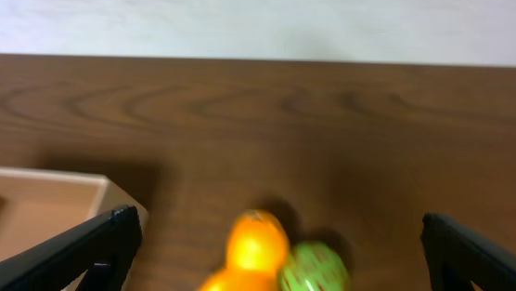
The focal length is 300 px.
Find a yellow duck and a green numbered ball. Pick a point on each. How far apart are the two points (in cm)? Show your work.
Yellow duck: pixel (257, 250), depth ≈ 28.3 cm
Green numbered ball: pixel (313, 271), depth ≈ 27.0 cm
Difference across the image ≈ 5.3 cm
Depth difference = 28.3 − 27.0 = 1.3 cm
Total distance = √(difference across the image² + depth difference²) = √(5.3² + 1.3²) = 5.5 cm
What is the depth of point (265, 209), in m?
0.368
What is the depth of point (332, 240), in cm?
34.7
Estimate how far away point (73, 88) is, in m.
0.480
